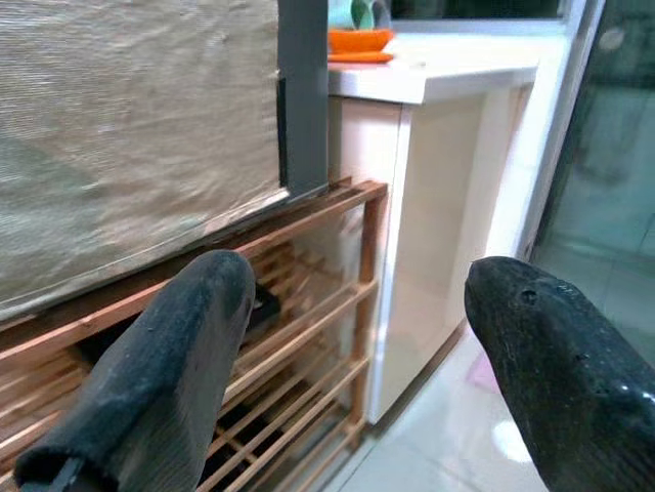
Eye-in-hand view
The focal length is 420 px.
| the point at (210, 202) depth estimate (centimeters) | 40 |
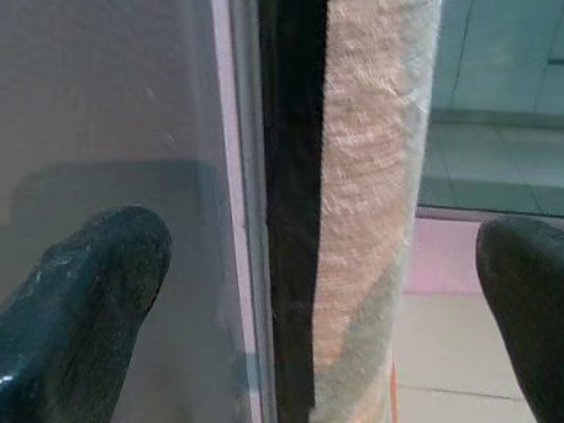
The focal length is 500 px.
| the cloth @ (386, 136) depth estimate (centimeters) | 11 |
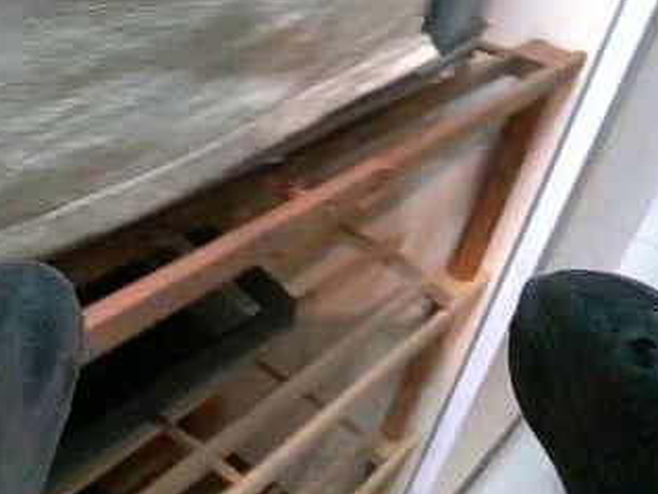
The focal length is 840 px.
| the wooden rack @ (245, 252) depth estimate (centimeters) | 31 |
